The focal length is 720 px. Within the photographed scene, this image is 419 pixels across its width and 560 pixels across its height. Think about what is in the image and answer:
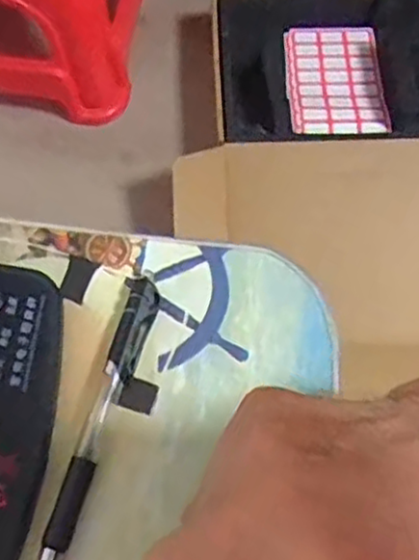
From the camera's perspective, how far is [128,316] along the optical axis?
334 millimetres

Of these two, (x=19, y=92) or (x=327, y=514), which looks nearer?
(x=327, y=514)

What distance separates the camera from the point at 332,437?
0.216m

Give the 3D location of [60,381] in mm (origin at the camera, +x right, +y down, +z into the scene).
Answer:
(-67, 45, 323)

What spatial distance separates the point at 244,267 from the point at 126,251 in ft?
0.193

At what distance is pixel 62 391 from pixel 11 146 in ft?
2.344

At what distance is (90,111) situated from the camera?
98.8 cm

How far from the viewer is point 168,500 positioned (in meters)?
0.312

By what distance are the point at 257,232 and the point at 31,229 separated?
0.551m

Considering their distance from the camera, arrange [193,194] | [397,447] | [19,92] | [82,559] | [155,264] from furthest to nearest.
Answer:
[19,92] > [193,194] > [155,264] > [82,559] > [397,447]

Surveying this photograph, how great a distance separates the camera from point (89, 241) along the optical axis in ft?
1.173

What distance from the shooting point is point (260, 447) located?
21.1cm

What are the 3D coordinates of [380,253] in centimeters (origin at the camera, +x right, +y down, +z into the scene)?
(20.8, -3.4, 88.7)

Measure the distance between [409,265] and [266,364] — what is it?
0.598 meters

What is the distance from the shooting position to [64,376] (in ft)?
1.062

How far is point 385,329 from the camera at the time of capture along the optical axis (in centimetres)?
88.1

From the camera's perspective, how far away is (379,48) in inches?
39.29

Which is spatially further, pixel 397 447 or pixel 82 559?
pixel 82 559

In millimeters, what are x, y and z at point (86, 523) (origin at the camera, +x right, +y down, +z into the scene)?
(-51, 100, 304)

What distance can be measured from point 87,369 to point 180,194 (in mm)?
535

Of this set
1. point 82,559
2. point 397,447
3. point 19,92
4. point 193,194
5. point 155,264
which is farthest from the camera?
point 19,92

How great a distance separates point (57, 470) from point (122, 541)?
0.039 meters

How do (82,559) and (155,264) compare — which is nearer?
(82,559)
